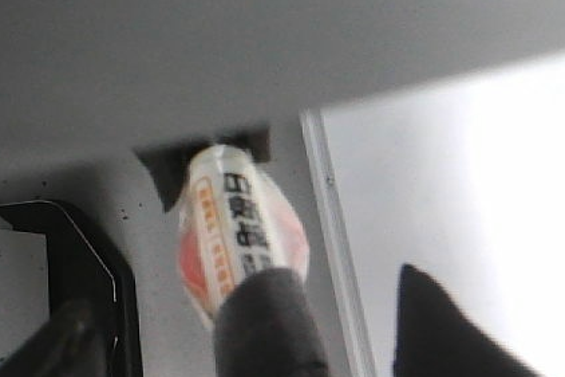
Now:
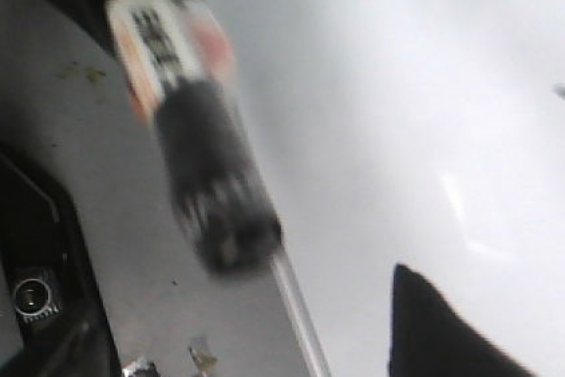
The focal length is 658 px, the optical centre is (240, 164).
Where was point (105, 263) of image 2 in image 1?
[154, 355]
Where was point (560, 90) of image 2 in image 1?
out of view
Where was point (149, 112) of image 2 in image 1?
moved
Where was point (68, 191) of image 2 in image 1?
[131, 269]
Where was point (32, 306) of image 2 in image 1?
out of view
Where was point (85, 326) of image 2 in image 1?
on the gripper
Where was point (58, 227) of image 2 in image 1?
[114, 308]
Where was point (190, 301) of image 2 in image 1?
out of view
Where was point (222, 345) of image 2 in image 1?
out of view
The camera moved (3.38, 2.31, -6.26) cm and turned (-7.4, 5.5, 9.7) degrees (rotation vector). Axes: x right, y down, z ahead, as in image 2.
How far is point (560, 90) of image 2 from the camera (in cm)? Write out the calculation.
In image 1: out of view, so can't triangulate
Estimated depth: about 28.3 cm
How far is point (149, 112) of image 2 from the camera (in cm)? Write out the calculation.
In image 1: it moved, so can't triangulate
Estimated depth: about 15.5 cm
